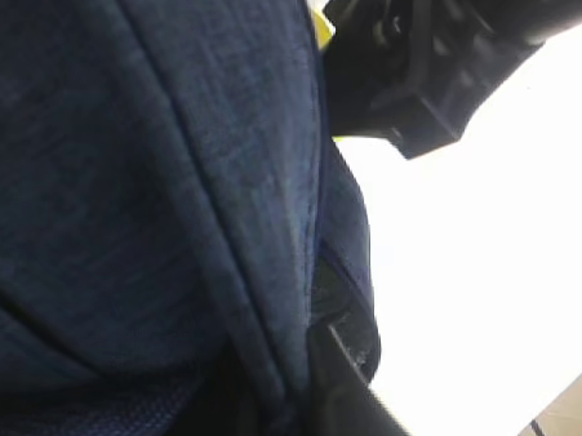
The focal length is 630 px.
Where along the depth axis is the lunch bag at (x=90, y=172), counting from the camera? 109 mm
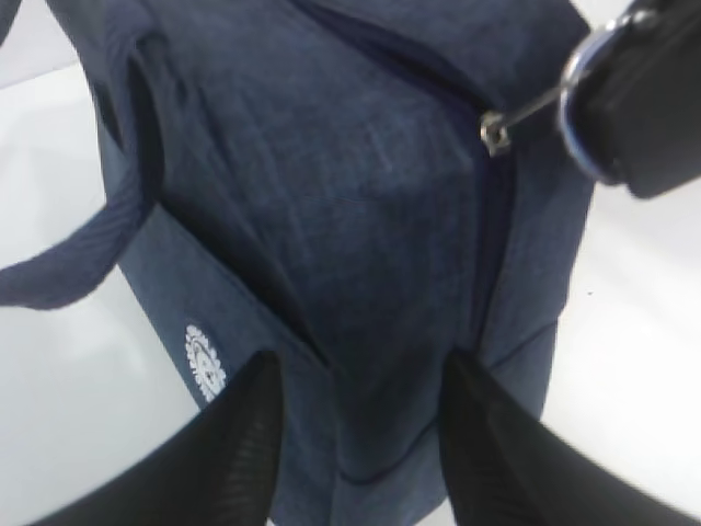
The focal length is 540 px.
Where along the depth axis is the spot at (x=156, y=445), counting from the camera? 267 mm
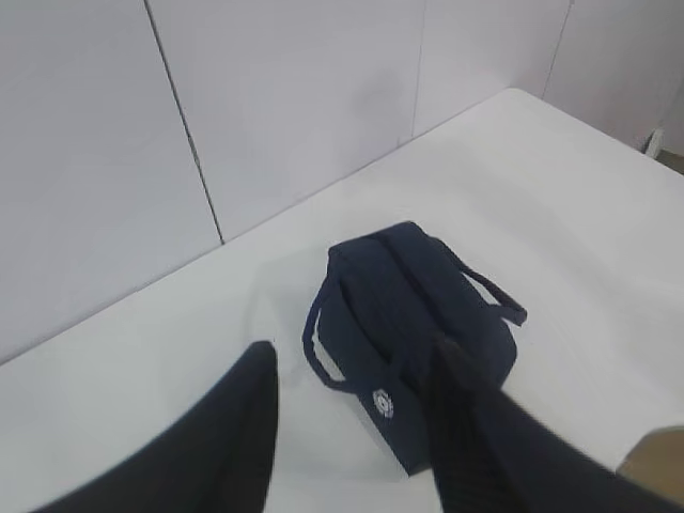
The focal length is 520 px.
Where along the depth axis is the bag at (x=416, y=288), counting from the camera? 527 mm
